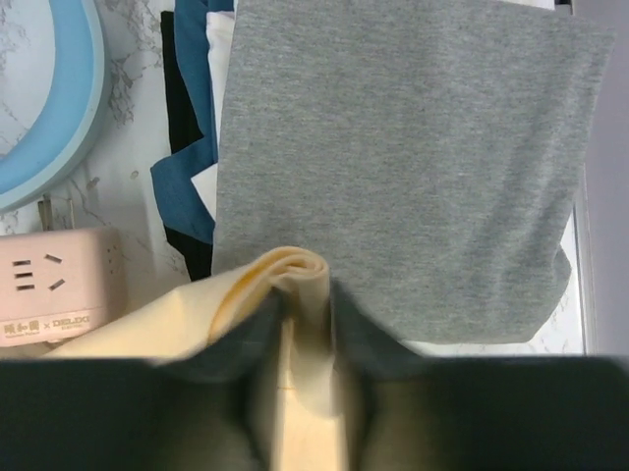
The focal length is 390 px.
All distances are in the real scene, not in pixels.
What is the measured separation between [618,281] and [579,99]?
0.295m

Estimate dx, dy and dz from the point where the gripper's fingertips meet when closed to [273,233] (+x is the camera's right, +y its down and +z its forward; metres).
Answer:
(-0.018, -0.023, 0.046)

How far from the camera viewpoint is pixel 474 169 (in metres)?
0.198

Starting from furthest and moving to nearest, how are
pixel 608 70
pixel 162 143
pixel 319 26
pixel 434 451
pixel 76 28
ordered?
pixel 608 70 → pixel 162 143 → pixel 76 28 → pixel 319 26 → pixel 434 451

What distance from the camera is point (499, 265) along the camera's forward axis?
0.197 metres

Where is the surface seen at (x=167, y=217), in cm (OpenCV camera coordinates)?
(-9.2, -1.2, 24.3)

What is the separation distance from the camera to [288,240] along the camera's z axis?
7.66 inches

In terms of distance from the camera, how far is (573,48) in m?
0.198

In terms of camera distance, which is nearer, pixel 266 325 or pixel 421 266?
pixel 266 325

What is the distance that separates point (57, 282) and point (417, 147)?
7.83 inches

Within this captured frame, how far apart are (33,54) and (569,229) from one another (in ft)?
1.476

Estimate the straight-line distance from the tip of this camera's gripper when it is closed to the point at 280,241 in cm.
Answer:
5.1

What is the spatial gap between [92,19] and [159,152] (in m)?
0.083

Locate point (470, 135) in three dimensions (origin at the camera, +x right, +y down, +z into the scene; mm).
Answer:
(82, -52, 198)

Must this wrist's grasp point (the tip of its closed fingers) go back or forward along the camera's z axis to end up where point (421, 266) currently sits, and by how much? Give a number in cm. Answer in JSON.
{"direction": "forward", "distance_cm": 4.8}

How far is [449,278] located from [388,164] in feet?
0.220

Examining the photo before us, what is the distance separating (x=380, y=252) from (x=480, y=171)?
67 millimetres

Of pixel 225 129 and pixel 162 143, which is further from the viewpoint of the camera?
pixel 162 143

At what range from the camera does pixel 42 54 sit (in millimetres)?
239

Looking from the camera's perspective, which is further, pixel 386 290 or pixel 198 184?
pixel 198 184

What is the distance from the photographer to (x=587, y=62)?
19.8 cm

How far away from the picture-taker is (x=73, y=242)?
20.0cm

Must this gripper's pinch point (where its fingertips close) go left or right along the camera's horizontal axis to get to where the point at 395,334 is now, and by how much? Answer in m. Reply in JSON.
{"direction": "right", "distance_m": 0.022}

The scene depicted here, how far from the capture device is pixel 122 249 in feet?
0.845

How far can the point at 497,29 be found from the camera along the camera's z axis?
0.640 ft

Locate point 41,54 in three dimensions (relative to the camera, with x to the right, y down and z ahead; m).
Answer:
(-0.170, -0.115, 0.239)

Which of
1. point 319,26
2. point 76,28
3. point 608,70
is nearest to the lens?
point 319,26
